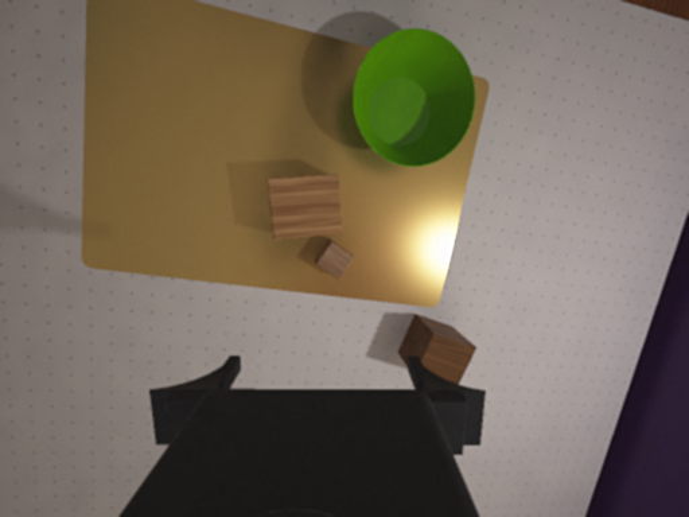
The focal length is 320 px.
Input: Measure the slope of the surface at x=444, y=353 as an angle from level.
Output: 0°
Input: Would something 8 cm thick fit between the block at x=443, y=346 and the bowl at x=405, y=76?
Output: yep
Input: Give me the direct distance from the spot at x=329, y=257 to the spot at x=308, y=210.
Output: 6 cm
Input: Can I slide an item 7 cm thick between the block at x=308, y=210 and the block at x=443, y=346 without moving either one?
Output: yep
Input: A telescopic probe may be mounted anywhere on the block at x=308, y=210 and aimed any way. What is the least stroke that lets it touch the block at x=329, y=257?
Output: 1 cm
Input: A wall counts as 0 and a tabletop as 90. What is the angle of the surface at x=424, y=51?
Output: 27°
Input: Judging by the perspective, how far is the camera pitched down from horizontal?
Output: 75°
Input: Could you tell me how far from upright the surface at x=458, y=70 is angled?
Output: 27°
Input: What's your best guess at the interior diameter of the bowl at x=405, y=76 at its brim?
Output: 11 cm
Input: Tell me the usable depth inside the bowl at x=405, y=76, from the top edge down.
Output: 4 cm
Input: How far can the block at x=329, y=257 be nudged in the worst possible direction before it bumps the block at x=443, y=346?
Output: 11 cm
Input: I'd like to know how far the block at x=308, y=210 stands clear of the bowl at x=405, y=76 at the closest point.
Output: 4 cm
